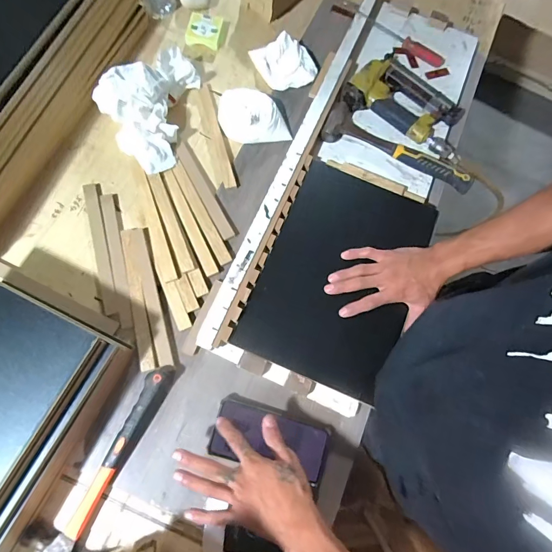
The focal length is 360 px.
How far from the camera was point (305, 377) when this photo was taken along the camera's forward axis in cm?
50.2

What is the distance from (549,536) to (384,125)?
62.0 cm

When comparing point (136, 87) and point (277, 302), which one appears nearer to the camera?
point (277, 302)

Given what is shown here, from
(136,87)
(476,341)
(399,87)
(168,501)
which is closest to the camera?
(476,341)

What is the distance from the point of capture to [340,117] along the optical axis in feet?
2.040

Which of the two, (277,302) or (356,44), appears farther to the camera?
(356,44)

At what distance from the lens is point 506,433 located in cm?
23.9

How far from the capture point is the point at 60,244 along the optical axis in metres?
0.578

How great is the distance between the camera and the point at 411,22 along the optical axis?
728mm

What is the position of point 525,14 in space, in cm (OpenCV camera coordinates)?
(108.7, -113.9, 155.4)

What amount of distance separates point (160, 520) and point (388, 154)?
0.669m

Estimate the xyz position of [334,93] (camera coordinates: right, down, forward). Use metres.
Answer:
(0.109, -0.339, 0.661)

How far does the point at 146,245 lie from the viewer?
57.3 cm

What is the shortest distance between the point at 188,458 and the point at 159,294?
0.236m

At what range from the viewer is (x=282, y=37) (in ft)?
2.217

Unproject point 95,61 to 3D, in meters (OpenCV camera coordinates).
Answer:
(-0.379, -0.451, 0.748)

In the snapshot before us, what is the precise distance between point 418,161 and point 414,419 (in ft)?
1.486

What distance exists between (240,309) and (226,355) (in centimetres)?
7.1

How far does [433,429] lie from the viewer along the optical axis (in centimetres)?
30.8

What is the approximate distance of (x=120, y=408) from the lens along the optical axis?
1.673 ft

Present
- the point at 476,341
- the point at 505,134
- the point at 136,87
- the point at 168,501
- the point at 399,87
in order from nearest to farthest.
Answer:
the point at 476,341
the point at 168,501
the point at 136,87
the point at 399,87
the point at 505,134

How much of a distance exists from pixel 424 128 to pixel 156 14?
1.890ft

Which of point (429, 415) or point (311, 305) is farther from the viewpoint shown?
point (311, 305)
